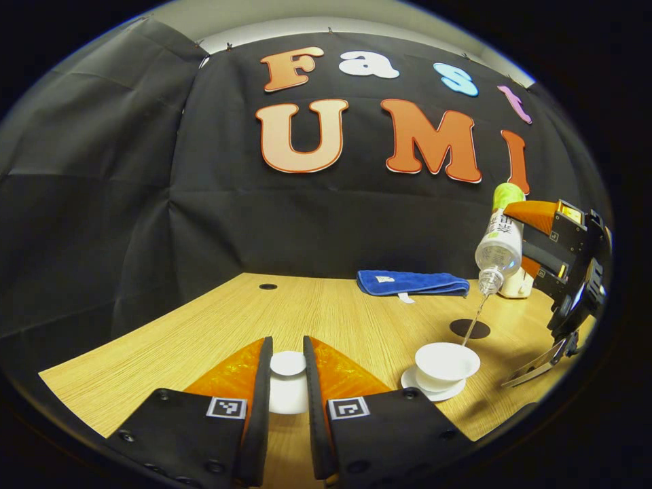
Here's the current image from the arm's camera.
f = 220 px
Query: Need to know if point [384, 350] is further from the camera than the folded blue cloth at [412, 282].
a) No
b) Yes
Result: a)
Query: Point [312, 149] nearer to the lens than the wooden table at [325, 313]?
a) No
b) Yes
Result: a)
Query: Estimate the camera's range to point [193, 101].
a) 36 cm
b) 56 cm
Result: b)
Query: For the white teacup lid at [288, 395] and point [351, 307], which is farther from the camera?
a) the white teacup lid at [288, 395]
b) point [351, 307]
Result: b)
